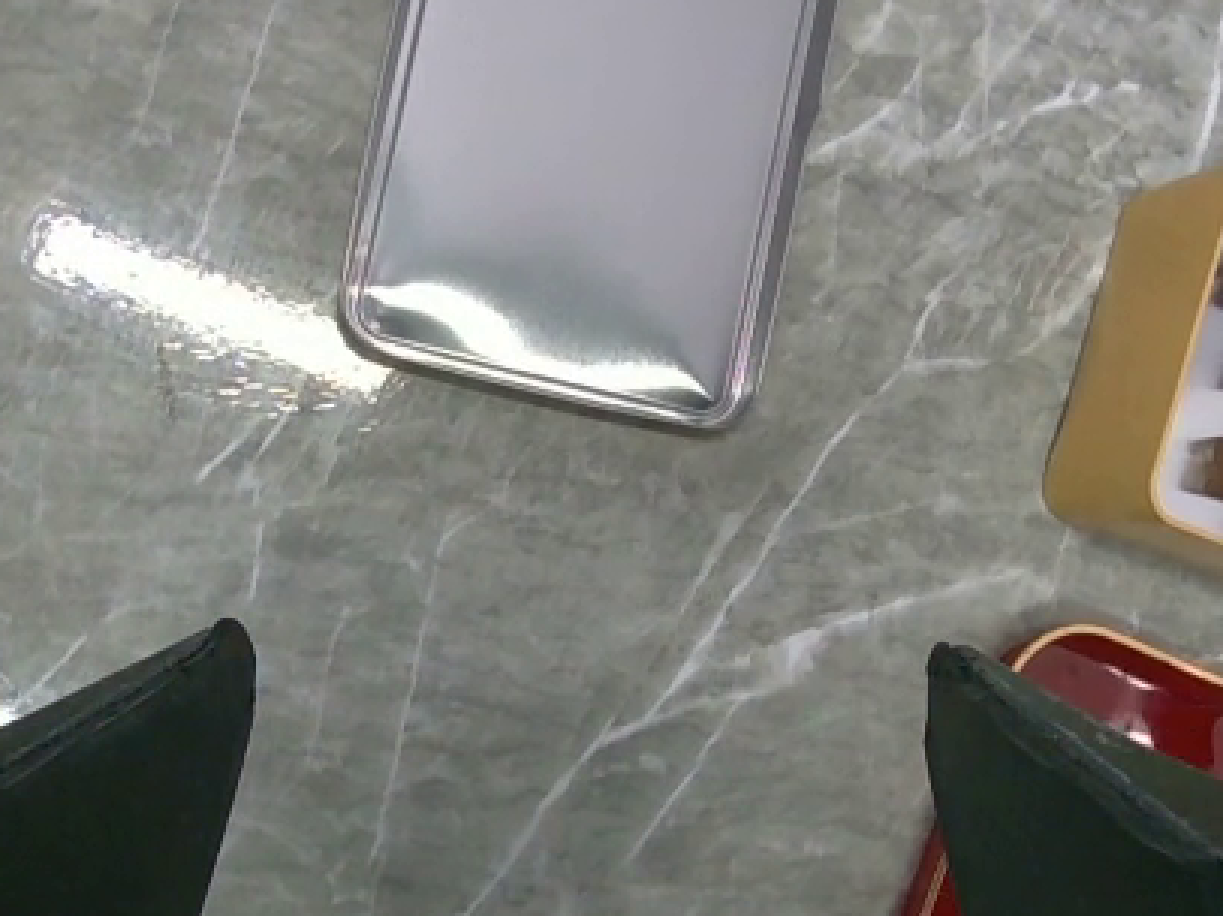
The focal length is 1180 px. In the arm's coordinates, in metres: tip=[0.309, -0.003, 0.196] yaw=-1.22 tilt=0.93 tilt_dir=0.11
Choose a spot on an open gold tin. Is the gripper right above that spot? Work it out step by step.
Open gold tin: at (1119, 366)
Spot straight below the gripper: (412, 590)
Error right in the picture ~ 0.210 m
Error up in the picture ~ 0.069 m
Picture right, in the arm's axes = (cos(yaw), sin(yaw)) = (cos(-1.22), sin(-1.22)) = (0.344, -0.939)
Picture up, in the arm's axes = (-sin(yaw), cos(yaw)) = (0.939, 0.344)
Move = error right * picture right + error up * picture up = 0.210 * (0.344, -0.939) + 0.069 * (0.939, 0.344) = (0.137, -0.173) m
Target = tip + move = (0.309, -0.003) + (0.137, -0.173) = (0.446, -0.176) m
Length of the move = sqrt(0.137**2 + (-0.173)**2) = 0.221 m
Lined up (within 0.02 m)? 0.221 >= 0.02, so no
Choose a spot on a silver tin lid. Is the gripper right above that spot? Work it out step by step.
Silver tin lid: at (591, 94)
Spot straight below the gripper: (412, 590)
Error right in the picture ~ 0.047 m
Error up in the picture ~ 0.140 m
Picture right, in the arm's axes = (cos(yaw), sin(yaw)) = (cos(-1.22), sin(-1.22)) = (0.344, -0.939)
Picture up, in the arm's axes = (-sin(yaw), cos(yaw)) = (0.939, 0.344)
Move = error right * picture right + error up * picture up = 0.047 * (0.344, -0.939) + 0.140 * (0.939, 0.344) = (0.148, 0.004) m
Target = tip + move = (0.309, -0.003) + (0.148, 0.004) = (0.457, 0.001) m
Length of the move = sqrt(0.148**2 + 0.004**2) = 0.148 m
Lined up (within 0.02 m)? 0.148 >= 0.02, so no
